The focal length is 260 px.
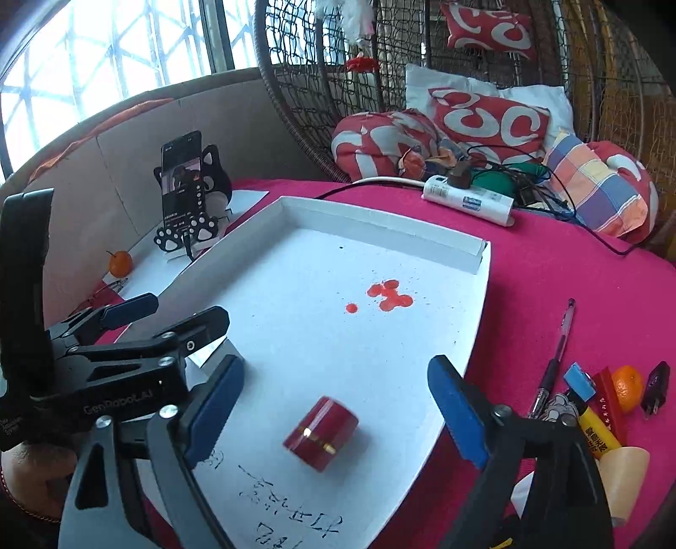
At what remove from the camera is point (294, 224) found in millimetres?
324

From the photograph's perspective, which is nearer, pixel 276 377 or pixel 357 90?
pixel 276 377

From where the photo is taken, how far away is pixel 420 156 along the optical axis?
397mm

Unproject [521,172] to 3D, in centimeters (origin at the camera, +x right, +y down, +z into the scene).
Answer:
(41.1, -25.0, 42.7)

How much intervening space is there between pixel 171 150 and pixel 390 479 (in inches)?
18.30

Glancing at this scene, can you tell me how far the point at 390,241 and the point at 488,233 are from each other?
5.07 inches

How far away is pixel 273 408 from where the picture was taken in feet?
0.540

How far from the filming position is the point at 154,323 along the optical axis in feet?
0.684

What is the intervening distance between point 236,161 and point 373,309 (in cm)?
54.5

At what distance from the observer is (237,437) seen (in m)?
0.149

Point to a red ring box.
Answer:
[321, 433]

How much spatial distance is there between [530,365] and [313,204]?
27.4cm

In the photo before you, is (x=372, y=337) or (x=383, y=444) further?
(x=372, y=337)

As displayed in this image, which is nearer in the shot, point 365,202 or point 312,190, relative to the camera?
point 365,202

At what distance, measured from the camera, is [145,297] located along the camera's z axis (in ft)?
0.581

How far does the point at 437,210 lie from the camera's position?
321mm

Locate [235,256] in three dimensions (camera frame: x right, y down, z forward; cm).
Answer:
(-11.3, -3.2, 27.6)

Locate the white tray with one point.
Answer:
(473, 304)

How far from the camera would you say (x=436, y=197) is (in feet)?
1.036
